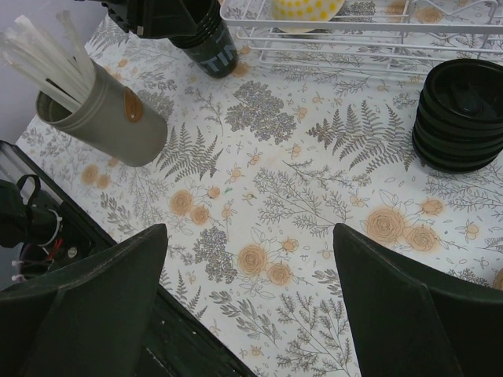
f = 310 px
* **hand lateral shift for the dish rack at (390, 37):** 19 centimeters to the right
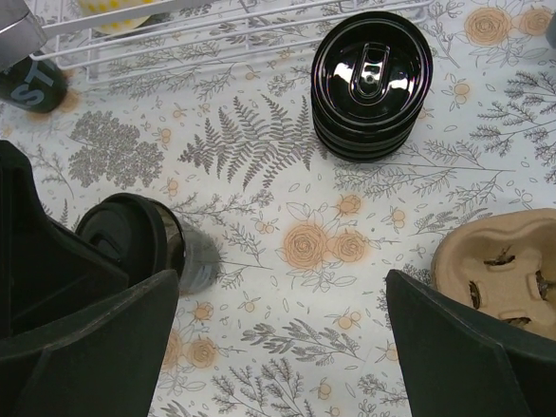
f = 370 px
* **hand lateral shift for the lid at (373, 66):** 7 centimeters to the right
